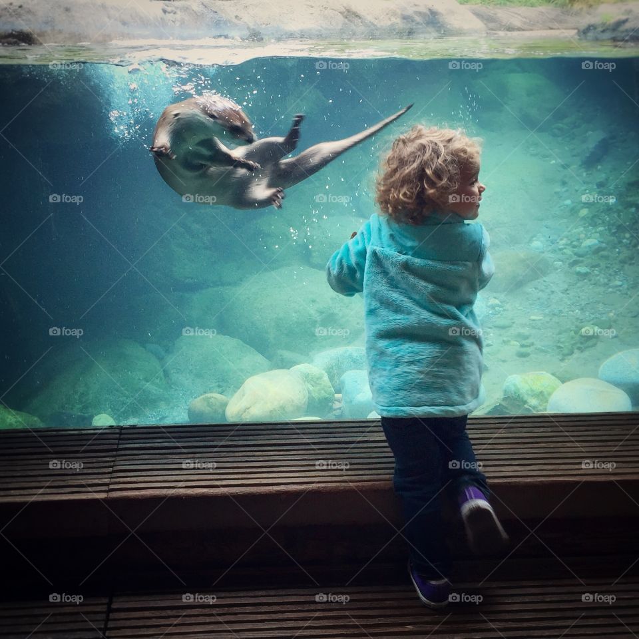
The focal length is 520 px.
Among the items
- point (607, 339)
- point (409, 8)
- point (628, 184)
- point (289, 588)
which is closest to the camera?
point (289, 588)

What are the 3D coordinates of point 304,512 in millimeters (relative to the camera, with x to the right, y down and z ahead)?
(-53, 682, 1846)

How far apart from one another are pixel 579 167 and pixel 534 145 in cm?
68

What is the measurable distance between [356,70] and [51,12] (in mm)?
3313

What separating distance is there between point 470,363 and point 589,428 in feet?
3.07

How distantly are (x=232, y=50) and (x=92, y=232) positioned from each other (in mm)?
3692

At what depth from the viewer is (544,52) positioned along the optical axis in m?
5.38

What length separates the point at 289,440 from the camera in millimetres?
2193

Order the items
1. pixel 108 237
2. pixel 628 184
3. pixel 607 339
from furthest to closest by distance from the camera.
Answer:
1. pixel 108 237
2. pixel 628 184
3. pixel 607 339

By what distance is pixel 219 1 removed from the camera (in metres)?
3.83

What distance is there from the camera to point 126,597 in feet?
5.66

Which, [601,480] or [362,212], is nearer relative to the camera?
[601,480]

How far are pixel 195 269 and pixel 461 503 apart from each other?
6.07 m

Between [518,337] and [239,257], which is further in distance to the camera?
[239,257]

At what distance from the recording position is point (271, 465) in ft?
6.53

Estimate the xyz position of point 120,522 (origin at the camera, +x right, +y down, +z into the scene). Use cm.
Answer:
(-68, 69, 178)

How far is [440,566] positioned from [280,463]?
68cm

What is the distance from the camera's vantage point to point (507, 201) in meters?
6.67

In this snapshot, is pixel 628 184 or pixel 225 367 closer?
pixel 225 367

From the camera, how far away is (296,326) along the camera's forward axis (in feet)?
19.5

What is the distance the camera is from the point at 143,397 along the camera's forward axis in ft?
17.9

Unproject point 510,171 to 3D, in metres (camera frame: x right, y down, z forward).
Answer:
(2.49, -1.93, 6.79)

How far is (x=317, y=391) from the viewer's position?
4.62 meters
